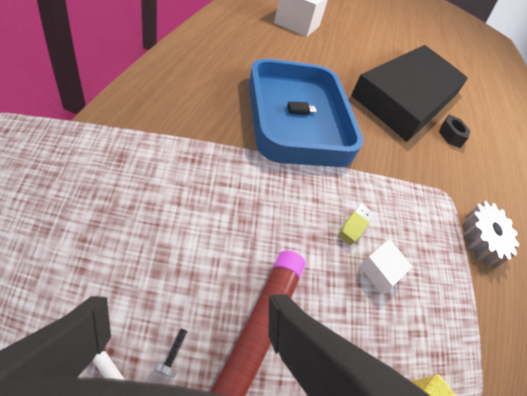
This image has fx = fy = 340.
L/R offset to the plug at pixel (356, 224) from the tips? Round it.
Roughly 4in to the right for the plug at pixel (356, 224).
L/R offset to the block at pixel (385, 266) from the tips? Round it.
Roughly 5in to the right for the block at pixel (385, 266).
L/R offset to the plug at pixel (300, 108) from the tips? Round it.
Roughly 4in to the right for the plug at pixel (300, 108).
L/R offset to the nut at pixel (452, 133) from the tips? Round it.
Roughly 11in to the right for the nut at pixel (452, 133).
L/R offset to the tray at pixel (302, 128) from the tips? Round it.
Roughly 4in to the right for the tray at pixel (302, 128).
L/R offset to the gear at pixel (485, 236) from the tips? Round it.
Roughly 9in to the right for the gear at pixel (485, 236).
